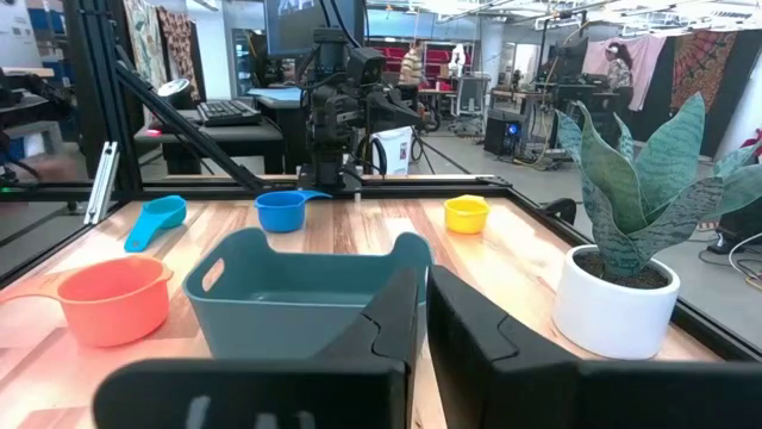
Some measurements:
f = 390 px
### If this photo were printed on thin paper and viewed from the front, which side would the orange cup be on, left or right?
left

### If this image were displayed normally, would the orange cup show up on the right or left half?
left

